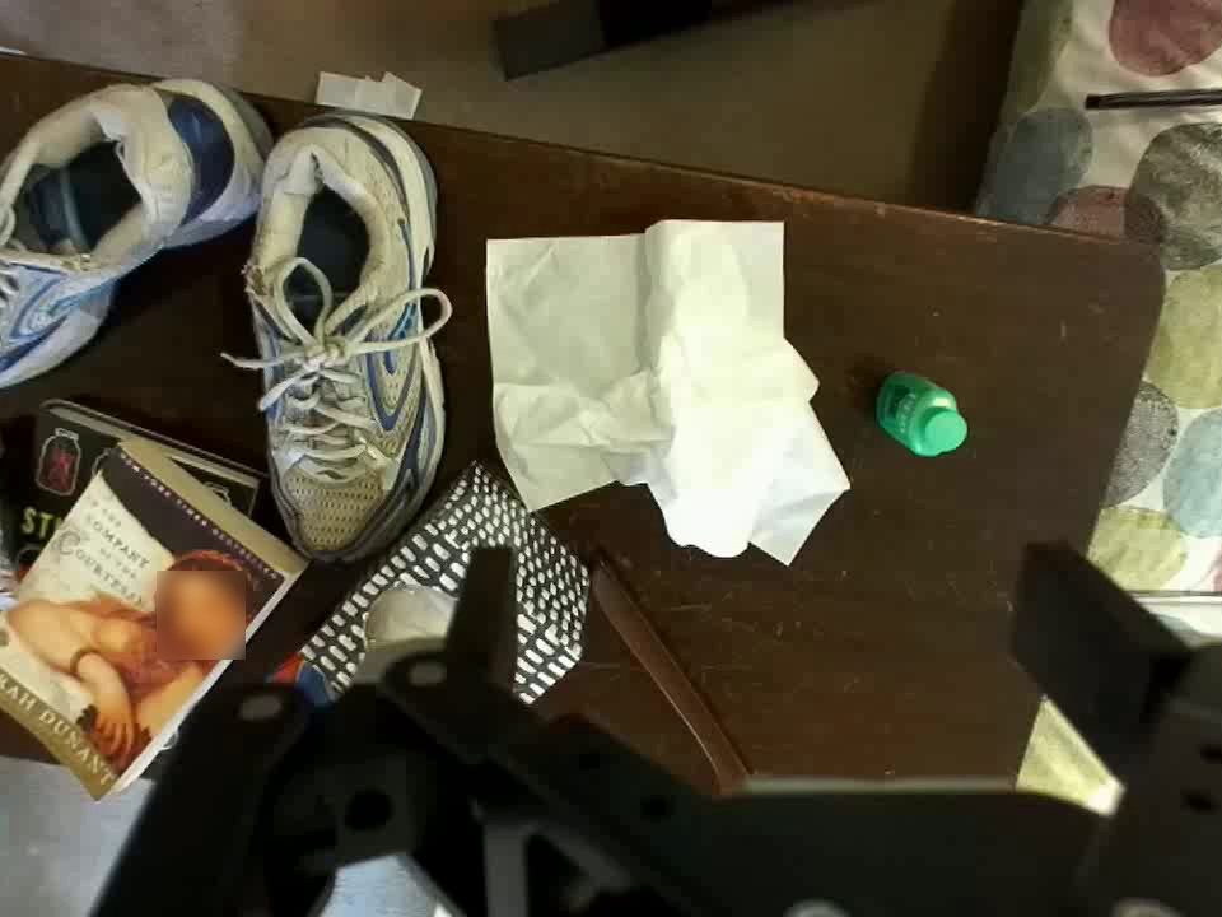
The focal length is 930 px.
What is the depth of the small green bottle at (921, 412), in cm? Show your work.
True span: about 4.1 cm
Endpoints: (900, 445), (940, 386)
Apparent span = sqrt((940 - 900)^2 + (445 - 386)^2) = 71 px
Depth = focal length * true span / apparent span = 930 * 4.1 / 71 = 53.7 cm
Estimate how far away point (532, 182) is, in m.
0.571
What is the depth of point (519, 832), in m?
0.095
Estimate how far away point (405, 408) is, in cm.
55.7
